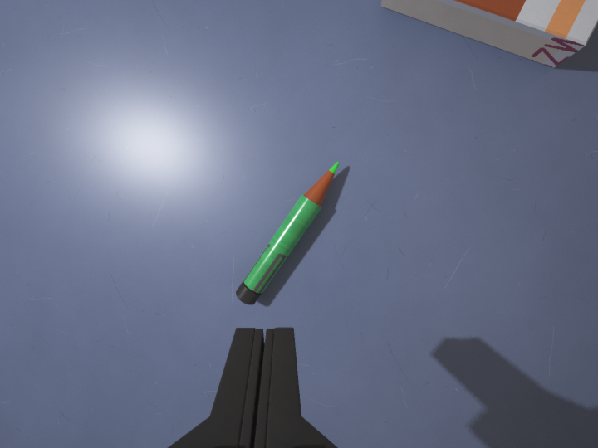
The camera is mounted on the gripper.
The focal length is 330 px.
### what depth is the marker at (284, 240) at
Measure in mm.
166 millimetres or so.

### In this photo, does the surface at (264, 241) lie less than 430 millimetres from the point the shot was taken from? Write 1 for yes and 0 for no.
1

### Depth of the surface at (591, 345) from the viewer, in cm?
Approximately 15.6 centimetres.

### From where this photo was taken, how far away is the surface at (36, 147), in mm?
202 millimetres, roughly.

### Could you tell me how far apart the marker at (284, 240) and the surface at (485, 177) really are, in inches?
4.0 inches or so.

